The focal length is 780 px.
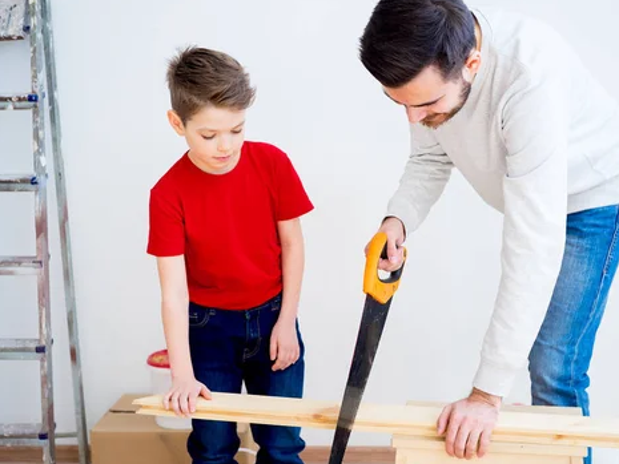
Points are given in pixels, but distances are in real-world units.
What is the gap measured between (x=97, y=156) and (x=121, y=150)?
8cm

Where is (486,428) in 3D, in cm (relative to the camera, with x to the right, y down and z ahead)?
(29, 33, 128)

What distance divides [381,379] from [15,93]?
1437 mm

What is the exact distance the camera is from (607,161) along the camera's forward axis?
4.94 ft

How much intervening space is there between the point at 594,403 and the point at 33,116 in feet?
6.48

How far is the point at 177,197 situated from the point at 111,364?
1.14m

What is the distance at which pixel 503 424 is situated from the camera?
1316mm

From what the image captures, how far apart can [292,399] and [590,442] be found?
0.55 metres

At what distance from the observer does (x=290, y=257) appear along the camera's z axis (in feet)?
5.82

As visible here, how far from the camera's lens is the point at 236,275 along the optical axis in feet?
5.63

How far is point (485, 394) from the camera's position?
4.27 ft

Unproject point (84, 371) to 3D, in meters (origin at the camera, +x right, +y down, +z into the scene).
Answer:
(-0.75, 0.47, 2.63)

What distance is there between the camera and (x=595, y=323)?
60.7 inches

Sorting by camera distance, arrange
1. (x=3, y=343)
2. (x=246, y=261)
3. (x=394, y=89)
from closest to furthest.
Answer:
(x=394, y=89)
(x=246, y=261)
(x=3, y=343)

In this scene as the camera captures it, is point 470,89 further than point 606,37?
No

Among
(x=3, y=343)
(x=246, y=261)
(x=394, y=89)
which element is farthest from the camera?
(x=3, y=343)

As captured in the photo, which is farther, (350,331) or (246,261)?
(350,331)

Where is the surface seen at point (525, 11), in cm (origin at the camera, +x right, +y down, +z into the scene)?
(66, -68, 237)

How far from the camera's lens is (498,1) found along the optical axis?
2368mm

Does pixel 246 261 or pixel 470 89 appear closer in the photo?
pixel 470 89

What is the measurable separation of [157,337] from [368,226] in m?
0.79

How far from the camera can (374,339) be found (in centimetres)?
149

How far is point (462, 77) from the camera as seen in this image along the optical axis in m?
1.28
